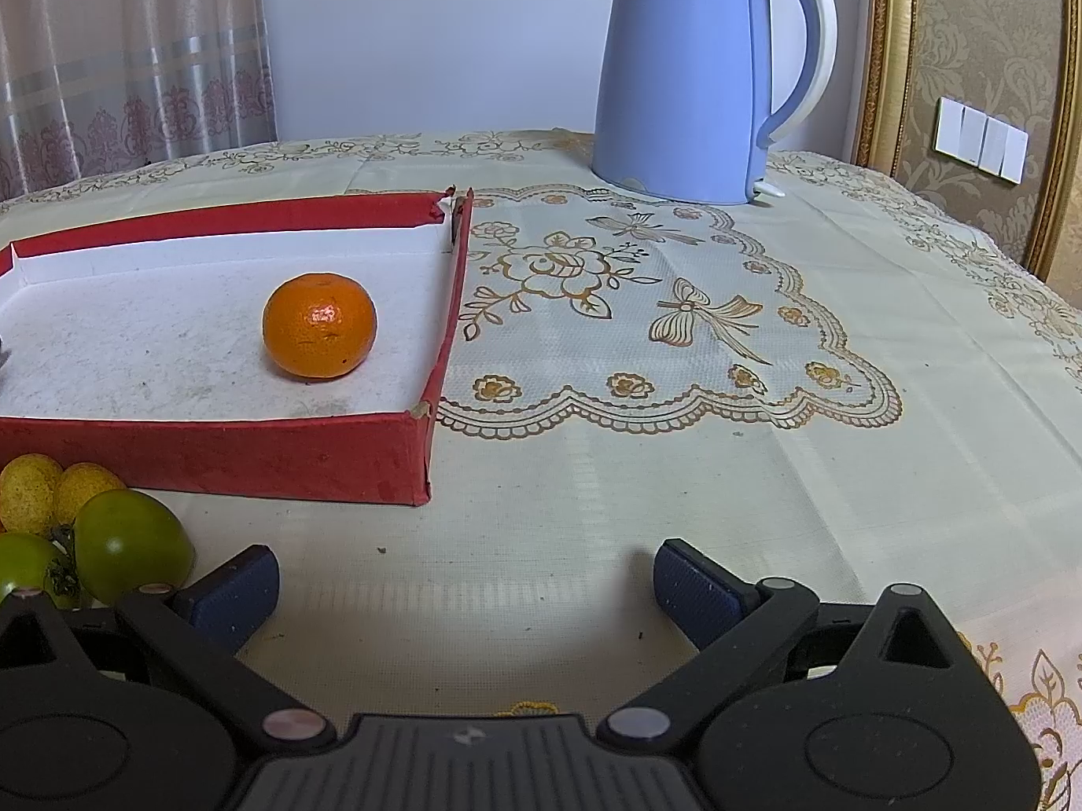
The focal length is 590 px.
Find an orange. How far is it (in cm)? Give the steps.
Pixel: (322, 318)
Edges: (262, 326), (376, 326)
Size in the image = 376 − 262 = 114 px
Physical size ≈ 4.2 cm
Distance from the camera = focal length × physical size ÷ size in the image = 590 × 4.2 ÷ 114 = 21.7 cm
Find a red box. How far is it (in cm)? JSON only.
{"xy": [409, 240], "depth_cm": 30.4}
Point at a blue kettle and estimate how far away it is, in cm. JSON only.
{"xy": [684, 119], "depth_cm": 38.4}
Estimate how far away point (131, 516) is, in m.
0.129
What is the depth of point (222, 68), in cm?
106.9
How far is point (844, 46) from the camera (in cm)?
64.7
